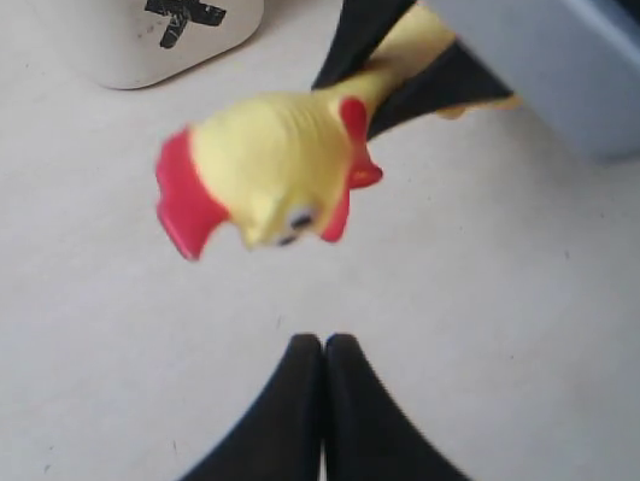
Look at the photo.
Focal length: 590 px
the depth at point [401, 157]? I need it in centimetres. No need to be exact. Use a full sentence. The range from the camera to point [401, 157] is 40 cm.
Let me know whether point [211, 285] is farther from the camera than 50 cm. Nope
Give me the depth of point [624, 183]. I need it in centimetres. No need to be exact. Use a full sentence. Looking through the camera, point [624, 183] is about 39 cm away.
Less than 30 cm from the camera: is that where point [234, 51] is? Nope
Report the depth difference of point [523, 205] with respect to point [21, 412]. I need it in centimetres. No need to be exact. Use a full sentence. Point [523, 205] sits deeper in the scene than point [21, 412], by 6 cm.
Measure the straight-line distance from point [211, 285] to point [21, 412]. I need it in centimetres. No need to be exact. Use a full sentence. A string stretched from point [211, 285] to point [21, 412] would measure 12 cm.
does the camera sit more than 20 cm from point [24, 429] Yep
